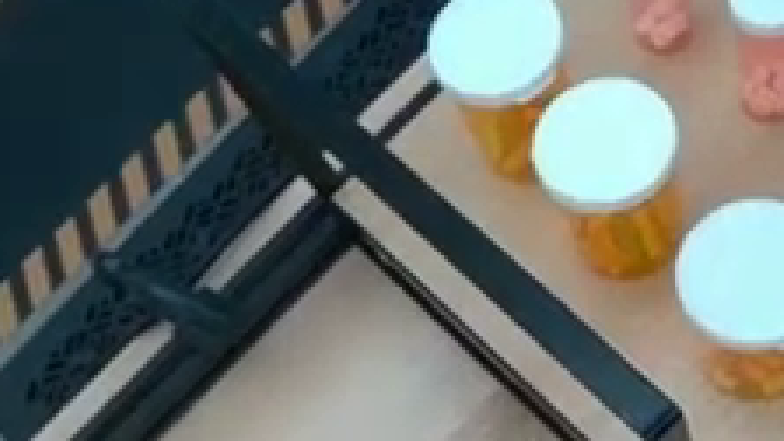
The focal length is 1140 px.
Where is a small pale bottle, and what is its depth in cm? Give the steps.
Location: (607, 134)
Edges: (541, 181), (674, 176)
Size in pixels = sqrt((674 - 541)**2 + (181 - 176)**2) = 133 px
Physical size ~ 4.0 cm
Distance from the camera = focal length * physical size / size in pixels = 1140 * 4.0 / 133 = 34.3 cm
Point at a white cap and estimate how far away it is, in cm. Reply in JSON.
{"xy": [757, 267], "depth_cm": 32.7}
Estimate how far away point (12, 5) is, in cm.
177.1
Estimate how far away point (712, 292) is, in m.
0.328
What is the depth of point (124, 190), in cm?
157.7
